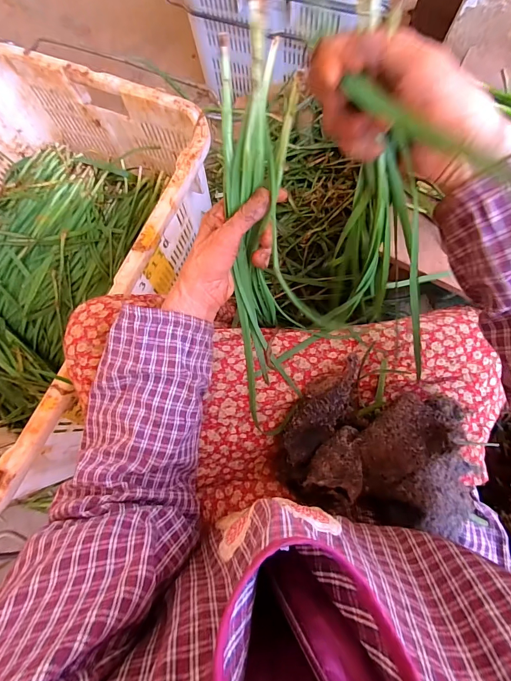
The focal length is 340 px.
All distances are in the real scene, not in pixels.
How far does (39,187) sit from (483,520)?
35.41 inches

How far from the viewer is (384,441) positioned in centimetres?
36.2

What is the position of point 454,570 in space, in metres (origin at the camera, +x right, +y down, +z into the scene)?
(0.126, 0.143, 0.218)

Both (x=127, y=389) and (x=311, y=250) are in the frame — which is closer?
(x=127, y=389)

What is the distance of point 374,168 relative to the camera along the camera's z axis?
23.7 cm

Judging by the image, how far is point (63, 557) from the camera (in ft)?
0.793

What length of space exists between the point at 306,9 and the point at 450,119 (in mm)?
717

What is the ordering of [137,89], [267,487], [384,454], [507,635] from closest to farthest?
[507,635], [384,454], [267,487], [137,89]

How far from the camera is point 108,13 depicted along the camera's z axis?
1.132m

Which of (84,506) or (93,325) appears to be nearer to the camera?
(84,506)

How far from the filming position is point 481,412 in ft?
1.334

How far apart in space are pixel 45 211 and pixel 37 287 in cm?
15.2

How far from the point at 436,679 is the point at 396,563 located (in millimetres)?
86

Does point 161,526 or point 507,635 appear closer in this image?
point 507,635

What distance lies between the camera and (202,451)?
0.387 metres

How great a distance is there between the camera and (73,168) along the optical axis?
2.198 ft

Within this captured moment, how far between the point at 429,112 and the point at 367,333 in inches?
9.92

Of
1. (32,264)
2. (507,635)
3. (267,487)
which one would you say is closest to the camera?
(507,635)

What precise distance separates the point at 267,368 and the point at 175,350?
0.377 ft

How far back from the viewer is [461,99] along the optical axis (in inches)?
7.05

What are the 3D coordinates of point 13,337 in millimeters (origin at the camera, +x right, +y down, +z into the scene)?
(-509, -10, 735)

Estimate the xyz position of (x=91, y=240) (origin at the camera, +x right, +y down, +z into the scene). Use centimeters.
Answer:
(-32.8, -20.3, 68.2)

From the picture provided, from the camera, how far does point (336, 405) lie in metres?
0.355
